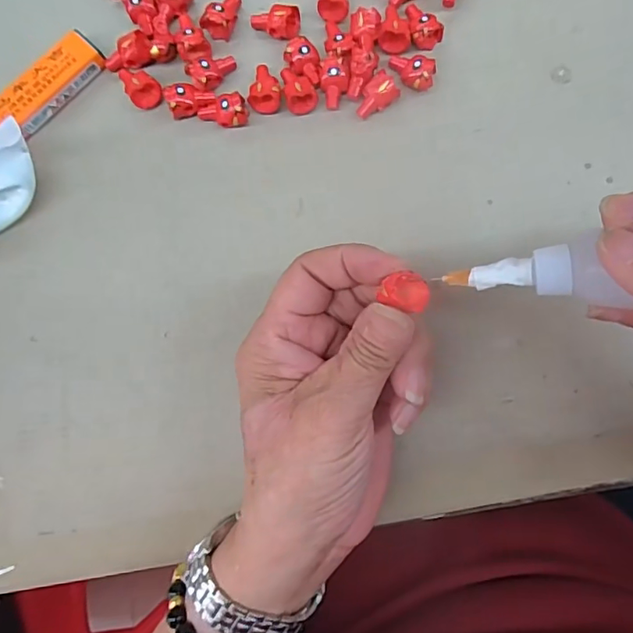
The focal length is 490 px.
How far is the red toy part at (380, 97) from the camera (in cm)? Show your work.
Edge pixels: (357, 115), (394, 78)
Actual span ≈ 2.8 cm
Span in the image = √((394 - 357)² + (115 - 78)²) = 52 px
Depth = focal length · actual span / span in the image = 490 · 2.8 / 52 = 26.4 cm
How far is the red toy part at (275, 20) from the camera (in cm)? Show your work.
Edge pixels: (250, 22), (300, 22)
Actual span ≈ 2.8 cm
Span in the image = 300 - 250 = 50 px
Depth = focal length · actual span / span in the image = 490 · 2.8 / 50 = 27.4 cm
